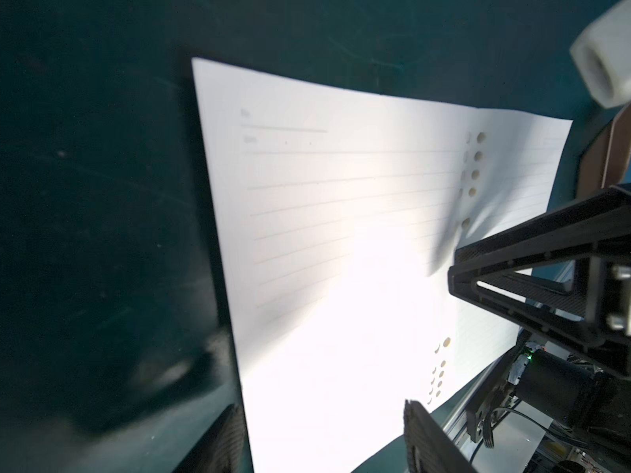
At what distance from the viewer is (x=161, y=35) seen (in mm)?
71

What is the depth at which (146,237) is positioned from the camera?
79 millimetres

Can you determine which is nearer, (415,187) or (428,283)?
(415,187)

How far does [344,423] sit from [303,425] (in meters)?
0.033

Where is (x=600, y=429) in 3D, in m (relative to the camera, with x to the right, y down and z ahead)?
(0.273, 0.171, 0.233)

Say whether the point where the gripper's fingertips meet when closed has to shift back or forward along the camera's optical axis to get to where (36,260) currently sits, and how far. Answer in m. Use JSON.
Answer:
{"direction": "back", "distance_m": 0.024}

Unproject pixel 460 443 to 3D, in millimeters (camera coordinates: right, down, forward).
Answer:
(163, 217, 278)

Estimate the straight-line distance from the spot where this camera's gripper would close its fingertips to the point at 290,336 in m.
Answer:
0.030

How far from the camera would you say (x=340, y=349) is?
0.133 m

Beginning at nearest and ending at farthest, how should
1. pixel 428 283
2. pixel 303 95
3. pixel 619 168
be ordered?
pixel 303 95
pixel 428 283
pixel 619 168

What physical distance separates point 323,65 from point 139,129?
6.1 centimetres

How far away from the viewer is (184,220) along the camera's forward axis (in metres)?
0.084

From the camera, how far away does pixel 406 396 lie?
185mm

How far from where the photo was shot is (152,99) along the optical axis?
0.073m

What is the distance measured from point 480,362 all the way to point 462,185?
0.189 metres

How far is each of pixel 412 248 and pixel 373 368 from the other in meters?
0.070

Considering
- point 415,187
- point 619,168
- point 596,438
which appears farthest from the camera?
point 619,168

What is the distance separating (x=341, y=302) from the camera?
0.125 meters

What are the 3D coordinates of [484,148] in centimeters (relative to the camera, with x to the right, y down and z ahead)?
(10.2, -4.9, 15.8)

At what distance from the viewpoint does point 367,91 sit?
107mm

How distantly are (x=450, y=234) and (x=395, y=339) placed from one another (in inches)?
2.74

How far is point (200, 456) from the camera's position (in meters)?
0.066

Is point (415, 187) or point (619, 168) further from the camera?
point (619, 168)

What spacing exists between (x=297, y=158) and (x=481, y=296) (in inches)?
4.90

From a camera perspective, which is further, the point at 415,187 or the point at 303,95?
the point at 415,187

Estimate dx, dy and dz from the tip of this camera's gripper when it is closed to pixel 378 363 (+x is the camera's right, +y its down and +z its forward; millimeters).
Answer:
(34, 16, 62)

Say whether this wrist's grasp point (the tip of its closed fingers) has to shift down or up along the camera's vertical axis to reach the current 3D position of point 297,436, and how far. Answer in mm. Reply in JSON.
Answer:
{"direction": "down", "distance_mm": 42}
